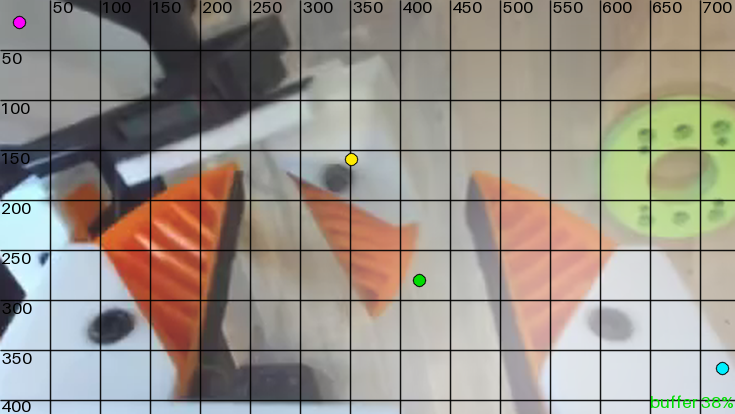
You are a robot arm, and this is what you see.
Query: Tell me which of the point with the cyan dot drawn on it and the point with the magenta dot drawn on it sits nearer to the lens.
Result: the point with the cyan dot drawn on it
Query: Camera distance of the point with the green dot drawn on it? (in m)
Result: 0.452 metres
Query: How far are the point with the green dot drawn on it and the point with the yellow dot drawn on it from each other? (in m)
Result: 0.270 metres
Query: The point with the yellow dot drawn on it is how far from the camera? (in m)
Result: 0.194 metres
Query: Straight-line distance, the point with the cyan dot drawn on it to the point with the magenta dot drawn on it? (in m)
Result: 0.162 metres
